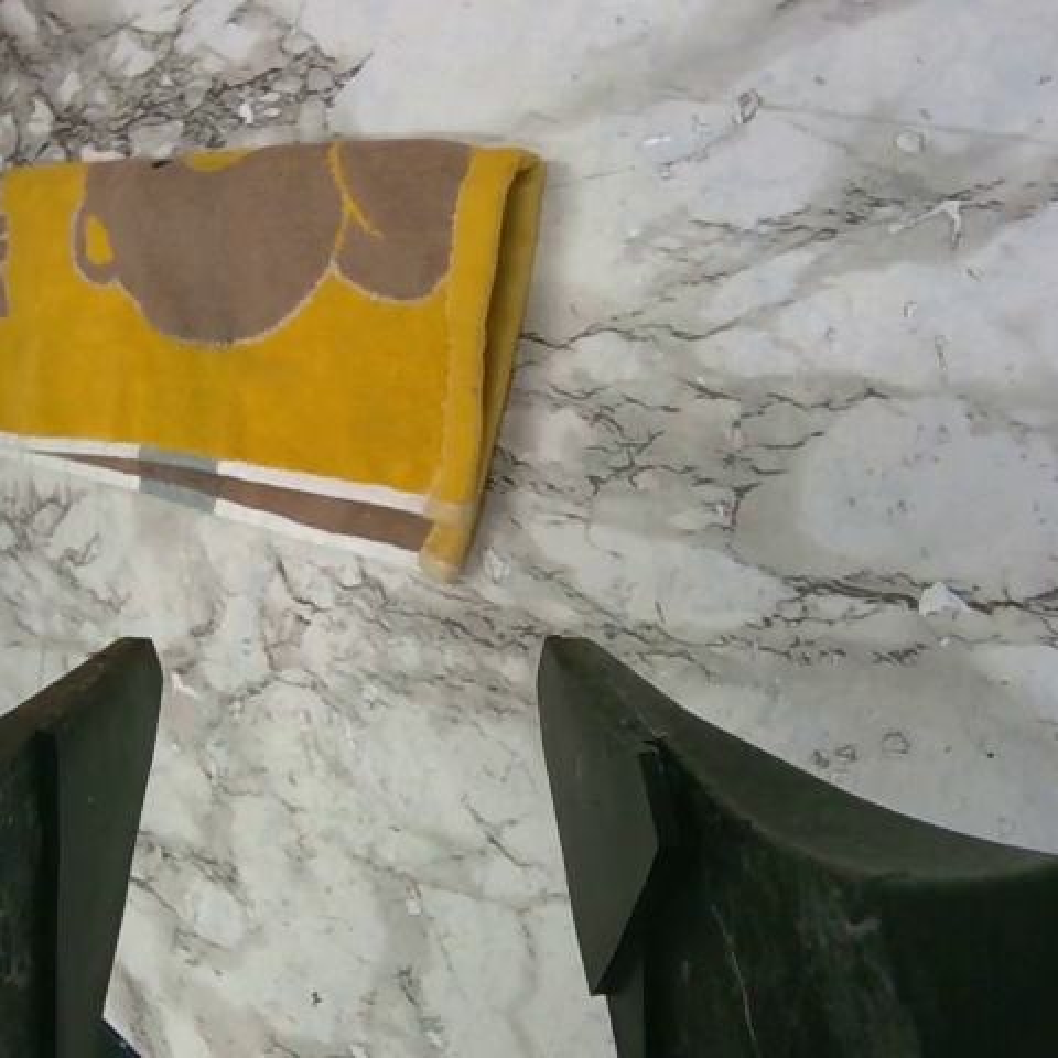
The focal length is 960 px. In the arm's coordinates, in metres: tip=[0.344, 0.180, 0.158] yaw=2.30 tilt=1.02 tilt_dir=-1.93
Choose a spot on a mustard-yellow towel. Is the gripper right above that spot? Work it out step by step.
Mustard-yellow towel: at (214, 325)
Where the gripper would land: (681, 591)
Error right in the image ≈ -0.170 m
Error up in the image ≈ 0.092 m
Image right, in the arm's axes = (cos(yaw), sin(yaw)) = (cos(2.30), sin(2.30)) = (-0.666, 0.746)
Image up, in the arm's axes = (-sin(yaw), cos(yaw)) = (-0.746, -0.666)
Move = error right × image right + error up × image up = -0.170 × (-0.666, 0.746) + 0.092 × (-0.746, -0.666) = (0.045, -0.188) m
Target = tip + move = (0.344, 0.180) + (0.045, -0.188) = (0.389, -0.008) m
Length of the move = √(0.045² + (-0.188)²) = 0.193 m
Lined up (within 0.02 m)? 0.193 ≥ 0.02, so no
